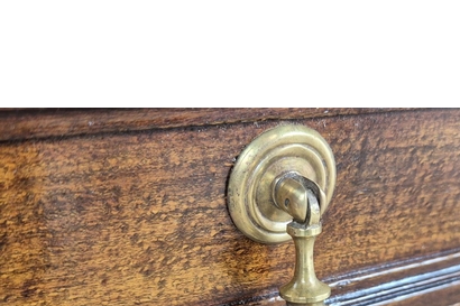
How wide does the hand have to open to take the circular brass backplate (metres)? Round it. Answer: 0.04 m.
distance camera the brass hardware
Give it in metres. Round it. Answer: 0.28 m.
